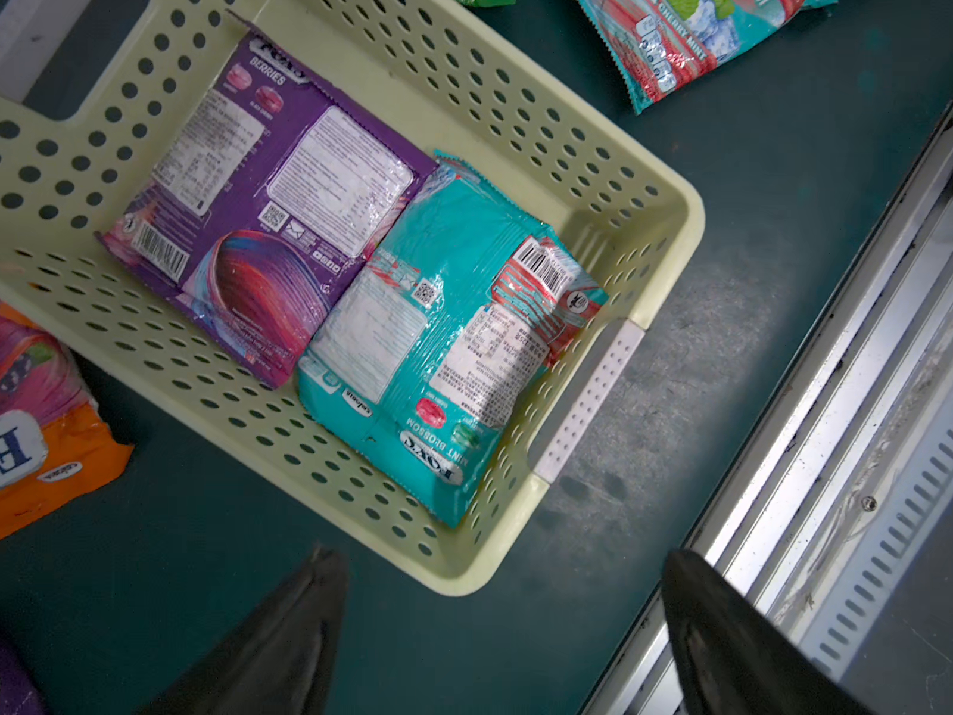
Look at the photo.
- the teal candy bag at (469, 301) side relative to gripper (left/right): Left.
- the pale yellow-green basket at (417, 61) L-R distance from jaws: Left 4.8cm.
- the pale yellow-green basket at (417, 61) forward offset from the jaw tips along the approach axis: 20.2cm.
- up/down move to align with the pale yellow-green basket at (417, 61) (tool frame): Up 12.0cm.
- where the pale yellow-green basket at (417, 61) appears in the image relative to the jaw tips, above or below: Above.
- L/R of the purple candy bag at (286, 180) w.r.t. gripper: Left.
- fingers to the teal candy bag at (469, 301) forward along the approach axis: 14.7cm.
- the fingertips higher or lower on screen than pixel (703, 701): Higher.
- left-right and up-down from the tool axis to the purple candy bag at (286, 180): Left 12.1cm, then up 6.4cm.
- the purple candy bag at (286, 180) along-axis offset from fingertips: 17.6cm.
